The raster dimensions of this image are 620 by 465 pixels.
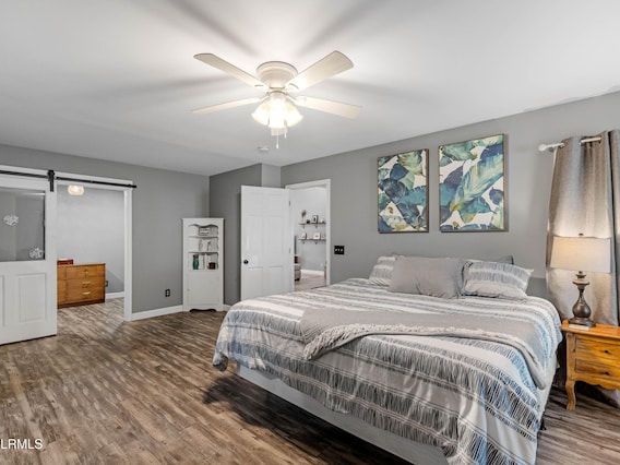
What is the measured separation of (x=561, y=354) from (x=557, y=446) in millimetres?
1019

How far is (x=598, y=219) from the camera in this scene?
271cm

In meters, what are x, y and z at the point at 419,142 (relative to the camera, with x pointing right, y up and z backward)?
(1.26, 1.04, -3.87)

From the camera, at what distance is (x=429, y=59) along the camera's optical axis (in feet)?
7.22

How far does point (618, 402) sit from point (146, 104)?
4.45 meters

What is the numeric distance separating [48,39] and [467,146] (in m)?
3.51

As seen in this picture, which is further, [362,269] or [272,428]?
[362,269]

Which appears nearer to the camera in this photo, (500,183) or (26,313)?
(500,183)

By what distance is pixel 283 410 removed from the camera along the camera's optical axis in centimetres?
247

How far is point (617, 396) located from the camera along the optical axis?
254 cm

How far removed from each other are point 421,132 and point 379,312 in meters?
2.34

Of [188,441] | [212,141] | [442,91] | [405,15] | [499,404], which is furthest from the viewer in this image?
[212,141]

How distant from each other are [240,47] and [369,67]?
867 mm

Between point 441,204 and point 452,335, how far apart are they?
7.11ft

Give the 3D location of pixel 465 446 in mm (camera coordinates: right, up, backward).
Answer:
(660, -910, -1429)

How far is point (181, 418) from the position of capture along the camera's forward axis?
235 centimetres

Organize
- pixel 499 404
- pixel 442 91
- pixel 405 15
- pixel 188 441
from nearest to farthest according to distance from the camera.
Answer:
pixel 499 404, pixel 405 15, pixel 188 441, pixel 442 91

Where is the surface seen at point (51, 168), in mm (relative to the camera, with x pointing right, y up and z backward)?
(-3440, 851, -4431)

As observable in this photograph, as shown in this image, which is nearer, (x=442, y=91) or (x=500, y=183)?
(x=442, y=91)

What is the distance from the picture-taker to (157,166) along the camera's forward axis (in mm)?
5378

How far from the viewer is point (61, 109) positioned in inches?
118

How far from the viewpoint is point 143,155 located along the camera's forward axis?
4696 mm

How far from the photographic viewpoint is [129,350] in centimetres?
373
